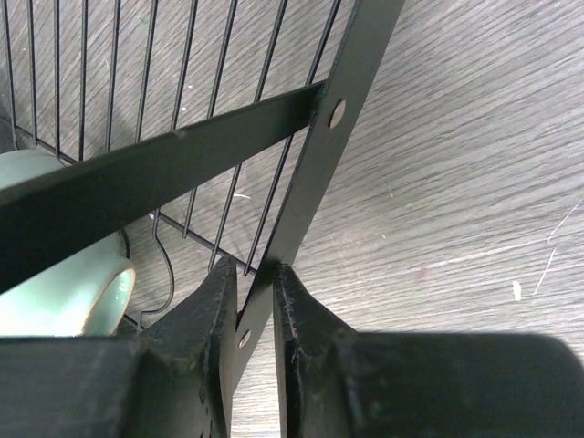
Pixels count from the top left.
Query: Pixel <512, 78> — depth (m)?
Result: 0.132 meters
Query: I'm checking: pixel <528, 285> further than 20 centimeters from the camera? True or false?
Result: false
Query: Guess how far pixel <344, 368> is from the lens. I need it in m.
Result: 0.037 meters
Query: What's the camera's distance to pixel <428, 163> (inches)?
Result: 6.0 inches
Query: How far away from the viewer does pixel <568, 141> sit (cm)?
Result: 13.3 centimeters
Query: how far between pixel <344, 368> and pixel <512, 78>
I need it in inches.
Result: 5.1 inches
